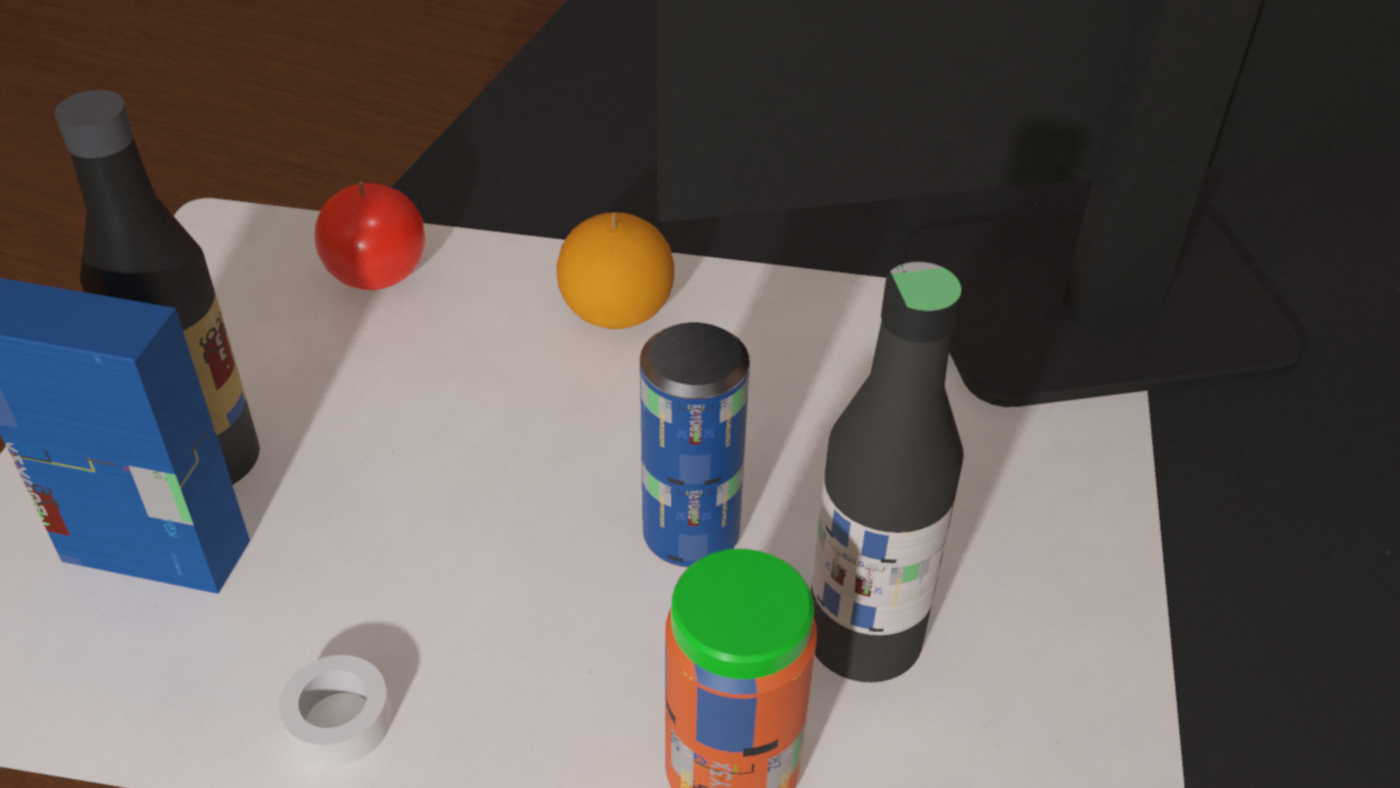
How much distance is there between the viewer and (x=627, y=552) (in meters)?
0.750

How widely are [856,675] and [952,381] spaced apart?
23.1 centimetres

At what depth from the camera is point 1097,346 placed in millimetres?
861

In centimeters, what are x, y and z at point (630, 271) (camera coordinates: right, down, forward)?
(-4.2, -7.3, 83.3)

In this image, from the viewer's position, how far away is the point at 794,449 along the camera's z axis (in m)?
0.807

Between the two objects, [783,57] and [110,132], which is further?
[783,57]

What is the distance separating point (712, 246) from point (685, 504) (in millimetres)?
286

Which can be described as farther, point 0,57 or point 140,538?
point 0,57

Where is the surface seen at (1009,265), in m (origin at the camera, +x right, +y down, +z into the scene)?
(0.204, -0.085, 0.917)

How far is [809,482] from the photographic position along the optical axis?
789 mm

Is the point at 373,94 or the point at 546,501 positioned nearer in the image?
the point at 546,501

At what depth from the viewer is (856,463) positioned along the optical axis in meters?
0.599

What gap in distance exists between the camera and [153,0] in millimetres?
2392

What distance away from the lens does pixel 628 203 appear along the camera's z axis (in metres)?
0.975

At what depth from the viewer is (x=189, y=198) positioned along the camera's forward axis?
6.523ft

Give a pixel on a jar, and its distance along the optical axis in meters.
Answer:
(738,672), 0.551 meters

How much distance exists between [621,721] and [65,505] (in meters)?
0.300

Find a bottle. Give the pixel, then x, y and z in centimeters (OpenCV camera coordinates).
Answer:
(890, 487), at (8.1, 4.0, 59.5)

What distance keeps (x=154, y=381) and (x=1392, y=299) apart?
76.0 cm
